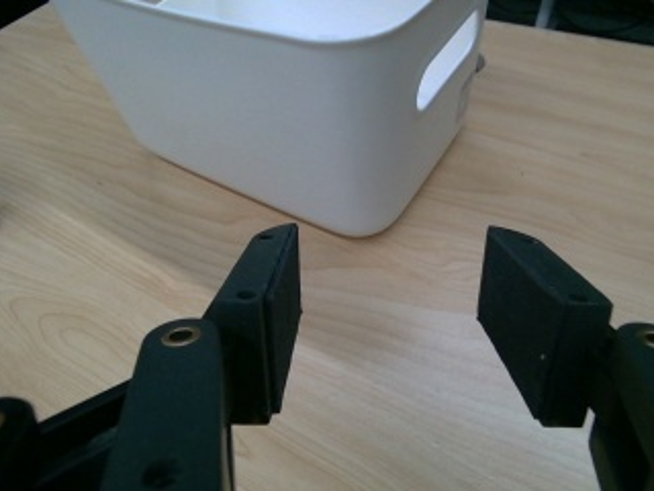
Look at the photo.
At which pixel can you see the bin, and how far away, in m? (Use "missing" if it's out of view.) [281, 93], 0.218m
